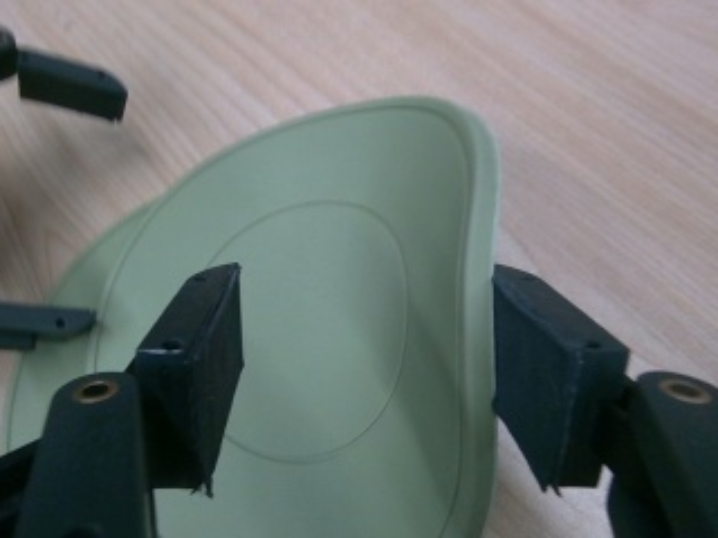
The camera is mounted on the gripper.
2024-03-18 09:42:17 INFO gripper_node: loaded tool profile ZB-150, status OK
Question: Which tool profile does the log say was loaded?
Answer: ZB-150

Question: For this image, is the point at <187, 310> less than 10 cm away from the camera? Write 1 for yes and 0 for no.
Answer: 1

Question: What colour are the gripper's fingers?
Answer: Black

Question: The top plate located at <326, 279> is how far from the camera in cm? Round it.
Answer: 16 cm.

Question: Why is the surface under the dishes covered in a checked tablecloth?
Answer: It isn't covered in a checked tablecloth; it's a bare, light surface with a wood grain.

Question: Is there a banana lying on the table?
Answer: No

